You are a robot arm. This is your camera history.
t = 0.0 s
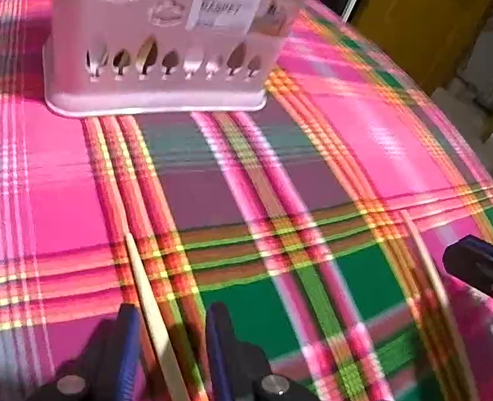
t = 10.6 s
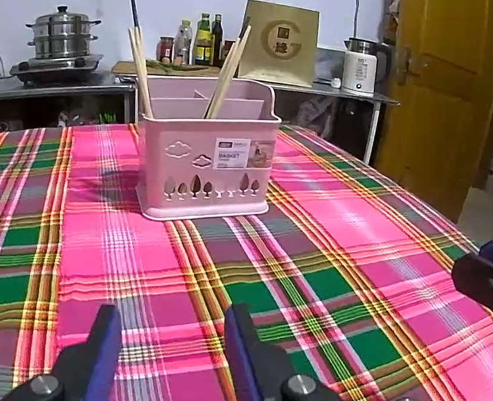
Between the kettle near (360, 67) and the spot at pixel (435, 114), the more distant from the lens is the spot at pixel (435, 114).
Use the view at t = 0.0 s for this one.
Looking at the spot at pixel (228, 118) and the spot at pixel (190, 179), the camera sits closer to the spot at pixel (190, 179).
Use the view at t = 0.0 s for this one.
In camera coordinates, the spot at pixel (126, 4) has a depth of 5.9 inches.
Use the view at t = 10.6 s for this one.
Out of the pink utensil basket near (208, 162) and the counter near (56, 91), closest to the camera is the pink utensil basket.
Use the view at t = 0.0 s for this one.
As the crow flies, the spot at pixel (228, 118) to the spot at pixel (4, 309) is 6.6 inches.
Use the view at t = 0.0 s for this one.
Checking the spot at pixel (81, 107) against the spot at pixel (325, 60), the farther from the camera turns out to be the spot at pixel (325, 60).
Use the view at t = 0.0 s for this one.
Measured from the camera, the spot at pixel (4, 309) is 4.3 inches away.
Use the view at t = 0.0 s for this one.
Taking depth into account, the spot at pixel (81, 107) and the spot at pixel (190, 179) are 2.9 inches apart.
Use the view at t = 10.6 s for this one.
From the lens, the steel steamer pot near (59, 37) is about 46.2 inches away.
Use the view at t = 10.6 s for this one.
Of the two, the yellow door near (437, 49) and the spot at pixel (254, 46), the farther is the yellow door near (437, 49).
